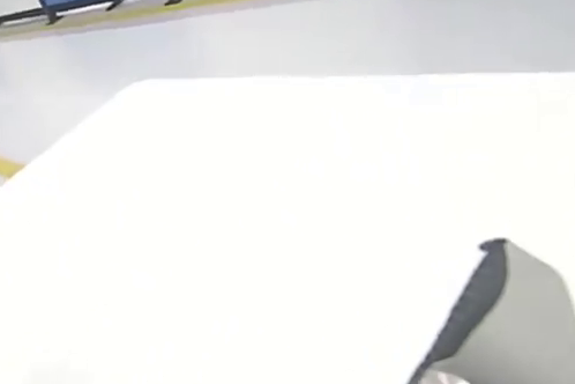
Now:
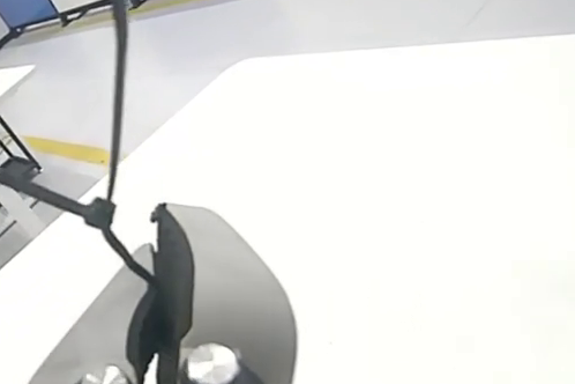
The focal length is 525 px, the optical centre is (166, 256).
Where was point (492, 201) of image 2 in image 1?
[338, 214]
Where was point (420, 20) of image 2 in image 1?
[313, 54]
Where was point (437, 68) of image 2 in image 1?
[303, 97]
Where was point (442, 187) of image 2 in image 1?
[300, 201]
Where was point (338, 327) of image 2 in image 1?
[205, 327]
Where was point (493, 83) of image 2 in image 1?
[346, 112]
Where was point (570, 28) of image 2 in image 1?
[436, 71]
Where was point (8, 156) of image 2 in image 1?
out of view
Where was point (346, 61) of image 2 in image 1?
[229, 86]
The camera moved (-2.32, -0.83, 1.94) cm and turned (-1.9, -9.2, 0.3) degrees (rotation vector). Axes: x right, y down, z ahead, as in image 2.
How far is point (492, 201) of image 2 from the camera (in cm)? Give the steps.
Match in image 1: (338, 214)
Lens distortion: small
With the camera's turn undone = (338, 214) rotated by (1.9, 9.2, -0.3) degrees = (438, 192)
Parallax in x = 438 - 492 = -54 px
Pixels from centre = 438 - 166 = 272 px
Depth = (focal length × move right - pixels from centre × move ahead) / parallax = (525 × (-2.32) - 272 × 1.94) / (-54) = (-1218 - 527.68) / (-54) = -1745.68 / (-54) = 32.3 cm
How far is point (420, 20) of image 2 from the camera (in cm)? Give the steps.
Match in image 1: (313, 54)
Lens distortion: small
With the camera's turn undone = (313, 54) rotated by (1.9, 9.2, -0.3) degrees = (411, 19)
Parallax in x = 411 - 420 = -9 px, too small to triangulate
Depth ≈ 169.8 cm
